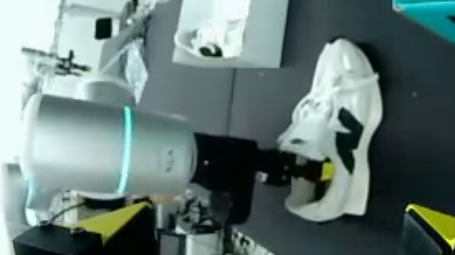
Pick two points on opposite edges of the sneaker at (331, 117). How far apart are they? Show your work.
Real size: about 28.0 cm
Edges: (314, 221), (345, 40)
Size in pixels = sqrt((345 - 314)^2 + (221 - 40)^2) = 184 px
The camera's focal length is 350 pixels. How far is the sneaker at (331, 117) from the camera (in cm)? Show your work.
Depth = focal length * real size / size in pixels = 350 * 28.0 / 184 = 53.3 cm
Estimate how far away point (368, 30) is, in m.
0.565
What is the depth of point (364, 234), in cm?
51.5
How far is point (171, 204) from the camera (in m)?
2.626
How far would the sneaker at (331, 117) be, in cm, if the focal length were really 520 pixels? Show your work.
Depth = focal length * real size / size in pixels = 520 * 28.0 / 184 = 79.1 cm
